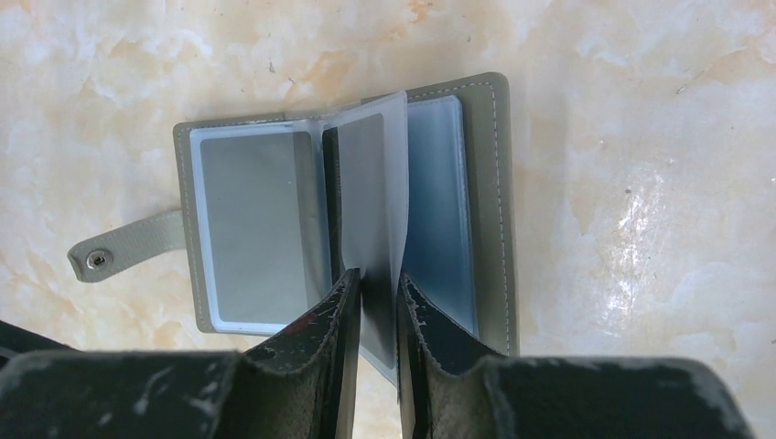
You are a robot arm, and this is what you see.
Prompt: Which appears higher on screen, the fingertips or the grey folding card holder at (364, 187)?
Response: The grey folding card holder at (364, 187)

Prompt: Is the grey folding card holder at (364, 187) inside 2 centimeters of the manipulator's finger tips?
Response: No

